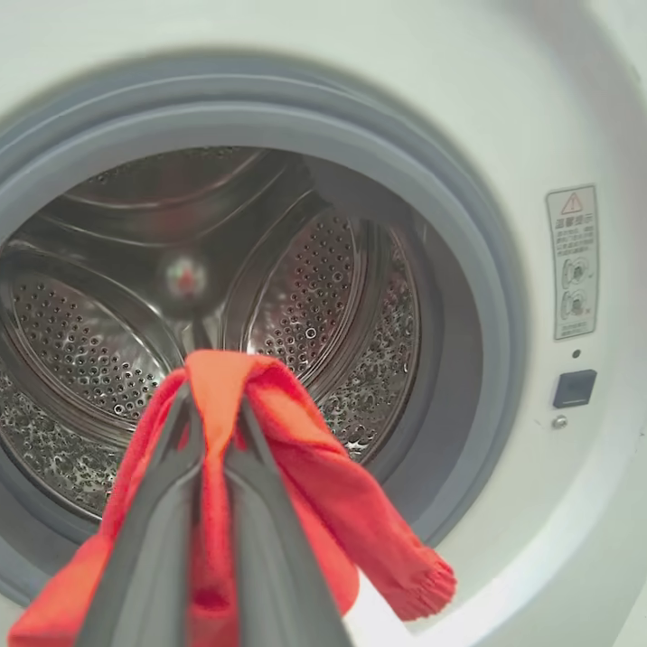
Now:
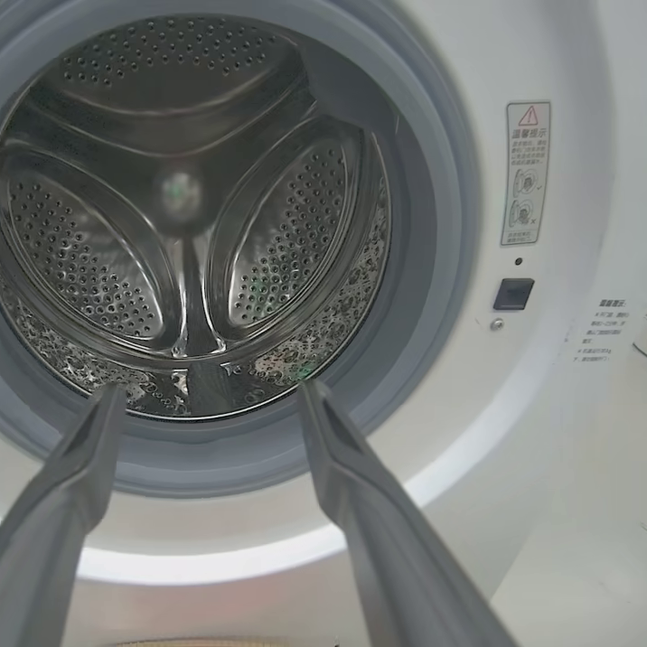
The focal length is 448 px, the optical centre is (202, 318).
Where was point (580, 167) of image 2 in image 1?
[635, 250]
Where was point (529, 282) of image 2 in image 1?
[590, 374]
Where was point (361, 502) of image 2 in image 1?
on the gripper
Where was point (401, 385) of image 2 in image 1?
[459, 500]
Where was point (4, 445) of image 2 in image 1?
[17, 608]
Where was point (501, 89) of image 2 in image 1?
[537, 179]
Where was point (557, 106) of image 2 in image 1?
[604, 189]
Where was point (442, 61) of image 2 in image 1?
[467, 160]
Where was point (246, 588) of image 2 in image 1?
out of view
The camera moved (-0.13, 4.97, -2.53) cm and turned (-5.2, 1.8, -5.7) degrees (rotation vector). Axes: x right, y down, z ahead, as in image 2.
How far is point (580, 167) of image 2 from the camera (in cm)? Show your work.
Match in image 1: (635, 250)
Lens distortion: too large to triangulate
Depth by eye ≈ 23.0 cm
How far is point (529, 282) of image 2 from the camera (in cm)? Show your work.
Match in image 1: (590, 374)
Lens distortion: too large to triangulate
Depth by eye ≈ 26.5 cm
